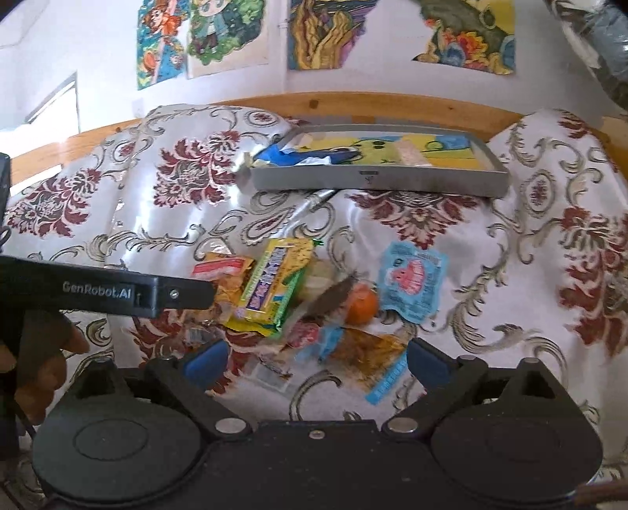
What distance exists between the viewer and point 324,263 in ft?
0.933

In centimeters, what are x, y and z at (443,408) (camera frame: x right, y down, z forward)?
(3.0, 3.4, 6.1)

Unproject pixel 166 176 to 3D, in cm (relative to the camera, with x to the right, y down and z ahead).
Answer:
(-23.7, -14.6, 40.2)

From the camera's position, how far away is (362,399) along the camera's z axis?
0.558 feet

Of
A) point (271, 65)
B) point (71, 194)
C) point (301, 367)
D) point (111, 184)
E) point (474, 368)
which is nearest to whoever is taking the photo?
point (474, 368)

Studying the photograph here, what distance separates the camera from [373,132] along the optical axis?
54.2 cm

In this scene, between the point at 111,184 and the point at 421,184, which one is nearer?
the point at 421,184

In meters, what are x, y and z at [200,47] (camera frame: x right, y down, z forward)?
(-0.326, -0.621, 0.594)

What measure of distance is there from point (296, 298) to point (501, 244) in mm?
221

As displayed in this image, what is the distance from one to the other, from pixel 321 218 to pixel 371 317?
138 mm

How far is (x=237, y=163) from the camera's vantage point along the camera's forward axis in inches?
17.43

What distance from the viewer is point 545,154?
287 millimetres

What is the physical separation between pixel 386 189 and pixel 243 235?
7.35 inches

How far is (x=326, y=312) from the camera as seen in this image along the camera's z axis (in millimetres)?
221

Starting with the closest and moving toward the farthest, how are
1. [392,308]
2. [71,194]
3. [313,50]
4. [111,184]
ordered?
[392,308] → [71,194] → [111,184] → [313,50]

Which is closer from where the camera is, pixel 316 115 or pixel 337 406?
pixel 337 406

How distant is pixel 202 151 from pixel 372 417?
1.545 feet

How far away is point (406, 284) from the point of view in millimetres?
265

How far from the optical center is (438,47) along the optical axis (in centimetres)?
46.1

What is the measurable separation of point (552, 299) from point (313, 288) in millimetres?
219

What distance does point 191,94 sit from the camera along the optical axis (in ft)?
2.226

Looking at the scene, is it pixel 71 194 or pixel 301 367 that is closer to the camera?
pixel 301 367

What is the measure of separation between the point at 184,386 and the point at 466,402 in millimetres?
76
